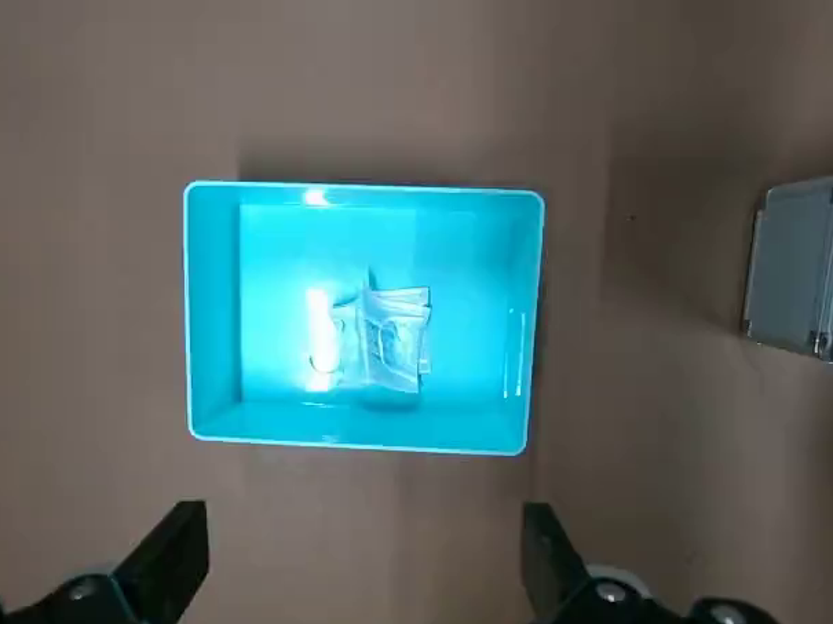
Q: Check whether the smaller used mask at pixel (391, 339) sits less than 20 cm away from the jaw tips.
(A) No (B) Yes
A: A
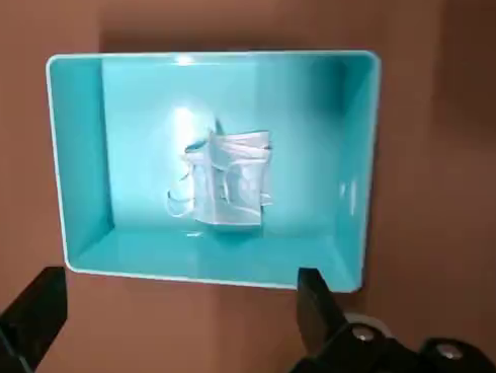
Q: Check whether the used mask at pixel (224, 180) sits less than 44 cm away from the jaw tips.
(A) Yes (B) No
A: A
